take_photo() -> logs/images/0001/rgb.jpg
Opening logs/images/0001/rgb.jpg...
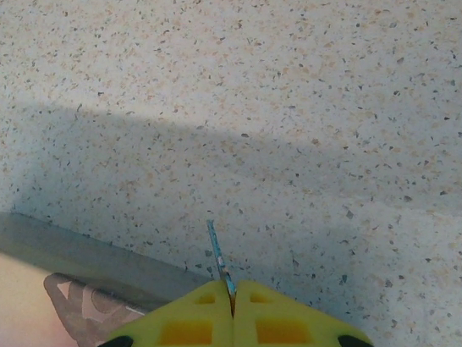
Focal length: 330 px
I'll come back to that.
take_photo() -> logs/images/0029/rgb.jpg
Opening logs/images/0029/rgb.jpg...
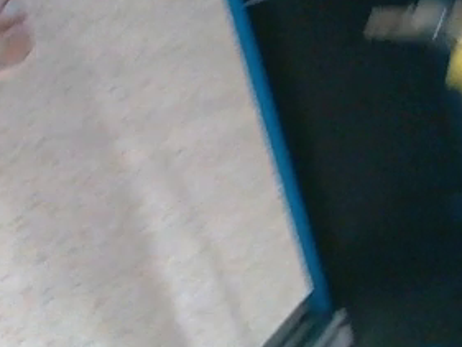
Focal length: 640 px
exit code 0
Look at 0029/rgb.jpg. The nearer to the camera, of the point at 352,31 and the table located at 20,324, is the table located at 20,324.
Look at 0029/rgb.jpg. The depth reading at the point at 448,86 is 26.5 inches.
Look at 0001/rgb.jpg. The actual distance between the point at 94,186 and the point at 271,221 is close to 4.6 inches.
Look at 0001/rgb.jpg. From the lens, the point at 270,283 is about 6.8 inches away.
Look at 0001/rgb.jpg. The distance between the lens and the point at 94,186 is 8.5 inches.
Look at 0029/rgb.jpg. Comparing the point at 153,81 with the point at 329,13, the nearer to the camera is the point at 153,81.
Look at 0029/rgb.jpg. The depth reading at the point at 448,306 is 28.0 inches.
